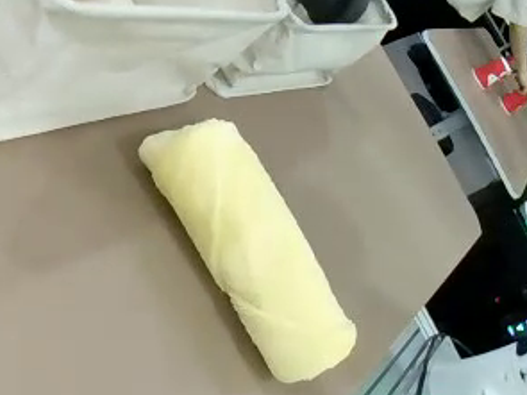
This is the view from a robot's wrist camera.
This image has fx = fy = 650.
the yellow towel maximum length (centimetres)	21.1
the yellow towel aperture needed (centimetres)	7.6
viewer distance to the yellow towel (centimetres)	48.2
